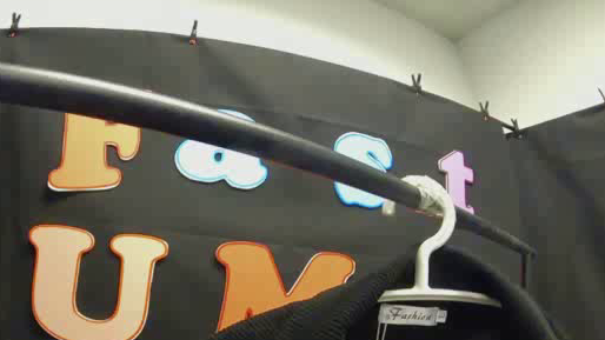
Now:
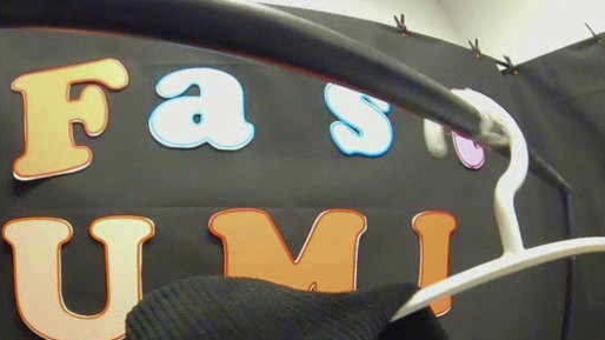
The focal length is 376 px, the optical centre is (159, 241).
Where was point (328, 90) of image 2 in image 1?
[338, 144]
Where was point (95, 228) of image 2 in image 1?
[115, 243]
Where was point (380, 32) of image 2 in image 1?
[396, 90]
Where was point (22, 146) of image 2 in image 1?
[59, 159]
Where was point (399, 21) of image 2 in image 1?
[416, 80]
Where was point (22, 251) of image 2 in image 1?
[45, 254]
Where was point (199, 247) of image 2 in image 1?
[205, 271]
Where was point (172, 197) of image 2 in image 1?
[186, 223]
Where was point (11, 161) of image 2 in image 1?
[46, 171]
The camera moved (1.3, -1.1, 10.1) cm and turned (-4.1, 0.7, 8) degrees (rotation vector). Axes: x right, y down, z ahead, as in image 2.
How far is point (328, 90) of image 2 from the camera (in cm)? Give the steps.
In image 1: (338, 144)
Lens distortion: too large to triangulate
Depth ≈ 86.2 cm
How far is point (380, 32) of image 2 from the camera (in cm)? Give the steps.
In image 1: (396, 90)
Lens distortion: too large to triangulate
Depth ≈ 90.5 cm
